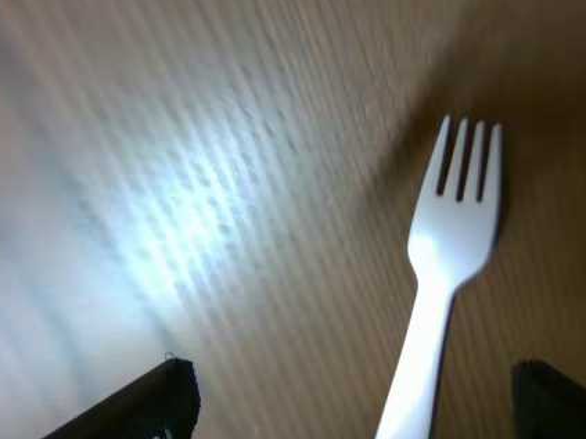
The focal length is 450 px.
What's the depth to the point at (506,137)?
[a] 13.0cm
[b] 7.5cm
a

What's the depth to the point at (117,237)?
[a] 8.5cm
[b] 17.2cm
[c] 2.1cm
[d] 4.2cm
b

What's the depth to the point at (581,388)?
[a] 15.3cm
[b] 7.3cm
b

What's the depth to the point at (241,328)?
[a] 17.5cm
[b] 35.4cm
a

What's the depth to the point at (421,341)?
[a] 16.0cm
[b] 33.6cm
a

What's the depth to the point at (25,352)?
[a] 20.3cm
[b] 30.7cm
a

